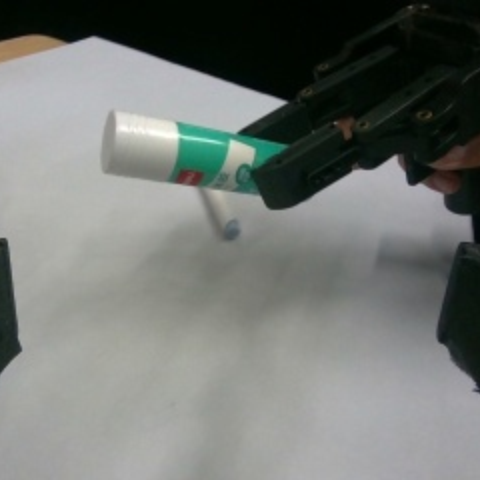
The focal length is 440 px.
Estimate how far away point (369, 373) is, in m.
0.233
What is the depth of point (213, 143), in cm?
17.6
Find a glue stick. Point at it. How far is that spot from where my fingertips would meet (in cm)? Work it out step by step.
Where the fingertips would meet: pixel (222, 269), depth: about 11.4 cm
Glue stick: pixel (159, 151), depth: about 16.8 cm
Forward = object depth - fingertip depth = 16.8 - 11.4 = 5.4 cm
Right of the fingertips: about -2.0 cm
Down from the fingertips: about -4.2 cm
Straight-line distance = sqrt(forward^2 + right^2 + down^2) = sqrt(5.4^2 + (-2.0)^2 + (-4.2)^2) = 7.1 cm
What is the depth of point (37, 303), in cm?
23.0
